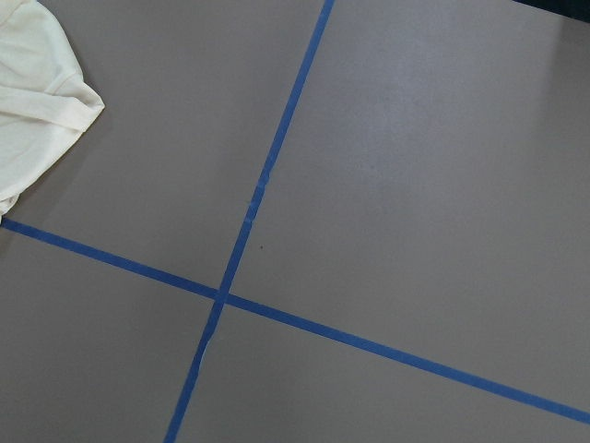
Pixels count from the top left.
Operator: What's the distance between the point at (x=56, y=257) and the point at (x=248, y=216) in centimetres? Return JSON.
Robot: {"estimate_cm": 19.0}
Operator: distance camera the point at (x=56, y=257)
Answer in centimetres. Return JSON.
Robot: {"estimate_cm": 41.5}
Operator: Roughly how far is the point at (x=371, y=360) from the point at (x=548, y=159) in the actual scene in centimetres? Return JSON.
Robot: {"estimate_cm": 27.1}
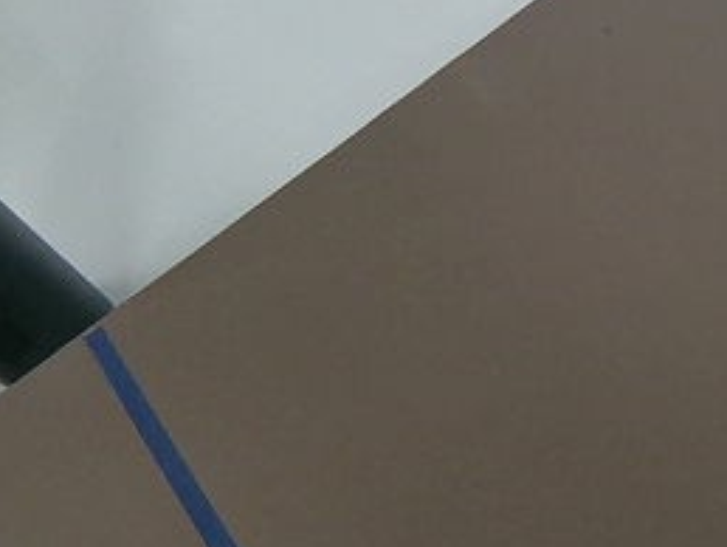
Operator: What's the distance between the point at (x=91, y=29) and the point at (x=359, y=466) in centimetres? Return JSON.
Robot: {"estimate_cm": 46.9}
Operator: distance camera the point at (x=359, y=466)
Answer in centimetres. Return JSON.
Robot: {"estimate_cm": 54.7}
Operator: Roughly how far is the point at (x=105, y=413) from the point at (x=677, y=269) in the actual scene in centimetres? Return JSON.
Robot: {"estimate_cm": 26.0}
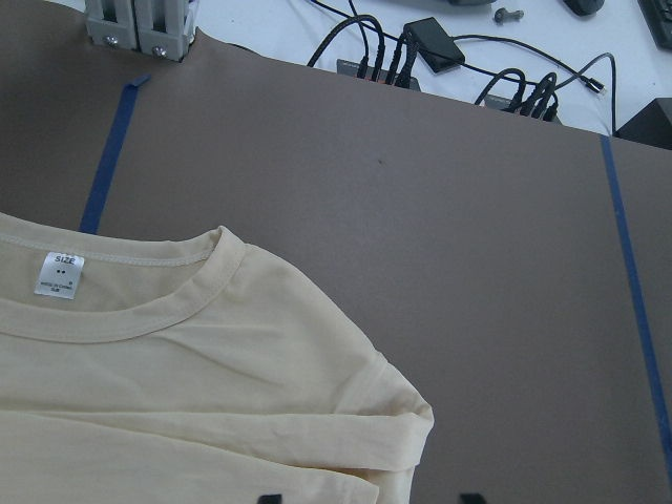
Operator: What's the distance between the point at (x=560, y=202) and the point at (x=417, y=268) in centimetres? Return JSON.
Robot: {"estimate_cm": 15.1}
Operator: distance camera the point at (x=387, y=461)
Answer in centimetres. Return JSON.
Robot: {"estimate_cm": 26.7}
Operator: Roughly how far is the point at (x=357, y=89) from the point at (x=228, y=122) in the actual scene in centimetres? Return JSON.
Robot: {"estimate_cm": 11.2}
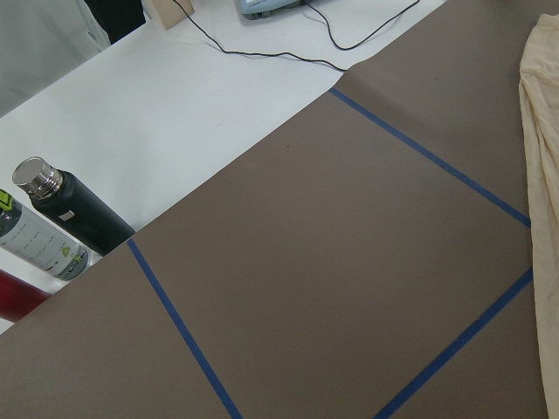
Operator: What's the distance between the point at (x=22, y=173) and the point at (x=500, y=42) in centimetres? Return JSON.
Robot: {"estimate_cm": 73.5}
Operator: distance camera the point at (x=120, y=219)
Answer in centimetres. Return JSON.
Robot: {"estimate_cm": 68.1}
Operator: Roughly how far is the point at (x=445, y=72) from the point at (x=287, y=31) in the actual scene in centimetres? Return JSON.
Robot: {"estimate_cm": 44.7}
